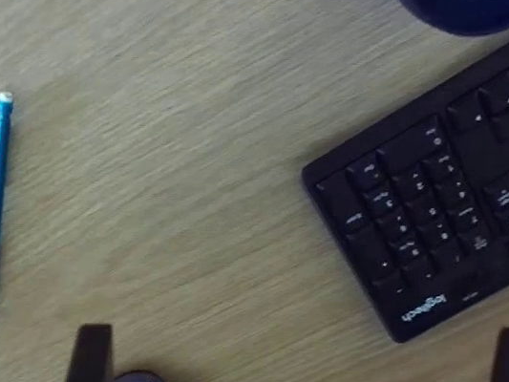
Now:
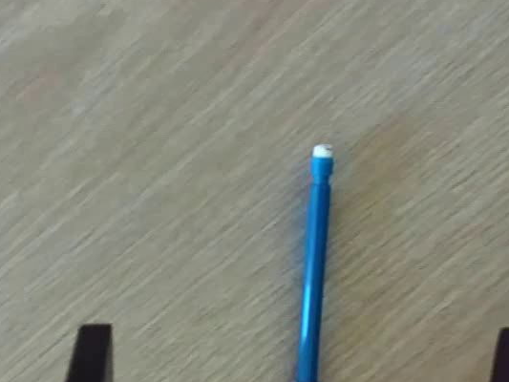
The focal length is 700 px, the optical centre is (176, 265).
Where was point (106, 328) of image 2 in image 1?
on the gripper
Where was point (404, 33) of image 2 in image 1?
[72, 21]
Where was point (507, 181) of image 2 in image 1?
[140, 135]
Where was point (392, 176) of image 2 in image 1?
[60, 118]
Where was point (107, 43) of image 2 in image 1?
out of view
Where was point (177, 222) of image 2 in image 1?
out of view
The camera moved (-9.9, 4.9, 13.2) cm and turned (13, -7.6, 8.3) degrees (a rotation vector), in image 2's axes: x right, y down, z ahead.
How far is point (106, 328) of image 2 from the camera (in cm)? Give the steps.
In image 1: it moves with the camera, so can't triangulate
Estimated depth ≈ 15.1 cm
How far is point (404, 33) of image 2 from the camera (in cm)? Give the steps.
In image 1: (72, 21)
Lens distortion: small
Without the rotation = (72, 21) rotated by (-13, 7.6, -8.3) degrees = (148, 200)
Disparity in x = 148 − 404 = -256 px
Pixels from centre = 148 − 176 = -28 px
Depth = (focal length × move right − pixels from centre × move ahead) ÷ disparity = (700 × (-9.9) − (-28) × 13.2) ÷ (-256) = (-6930 − (-369.6)) ÷ (-256) = -6560.4 ÷ (-256) = 25.6 cm
